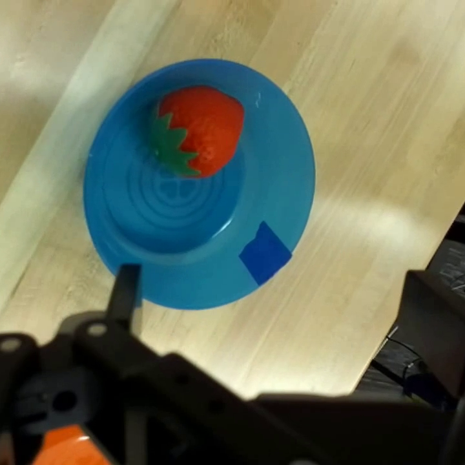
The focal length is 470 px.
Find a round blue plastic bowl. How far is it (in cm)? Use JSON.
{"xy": [279, 174], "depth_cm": 26.5}
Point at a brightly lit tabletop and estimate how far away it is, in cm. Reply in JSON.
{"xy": [392, 222], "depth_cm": 34.0}
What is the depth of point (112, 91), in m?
0.249
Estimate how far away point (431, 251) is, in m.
0.360
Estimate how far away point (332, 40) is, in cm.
29.1
